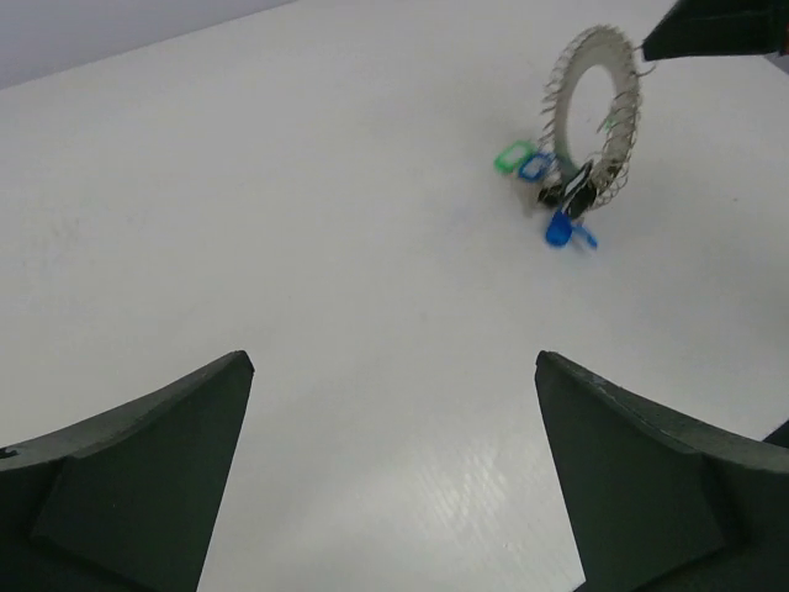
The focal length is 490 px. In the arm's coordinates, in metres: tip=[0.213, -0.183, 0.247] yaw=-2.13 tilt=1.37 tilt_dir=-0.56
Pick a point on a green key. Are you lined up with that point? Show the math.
Green key: at (513, 157)
Spot straight below the gripper: (388, 476)
Offset right in the picture ≈ 0.128 m
Offset up in the picture ≈ 0.320 m
Picture right, in the arm's axes = (cos(yaw), sin(yaw)) = (cos(-2.13), sin(-2.13)) = (-0.531, -0.848)
Picture up, in the arm's axes = (-sin(yaw), cos(yaw)) = (0.848, -0.531)
Move = offset right · picture right + offset up · picture up = 0.128 · (-0.531, -0.848) + 0.320 · (0.848, -0.531) = (0.203, -0.278) m
New position = tip + move = (0.213, -0.183) + (0.203, -0.278) = (0.416, -0.461) m
Length of the move = √(0.203² + (-0.278)²) = 0.344 m
Lined up (within 0.02 m)? 0.344 ≥ 0.02, so no
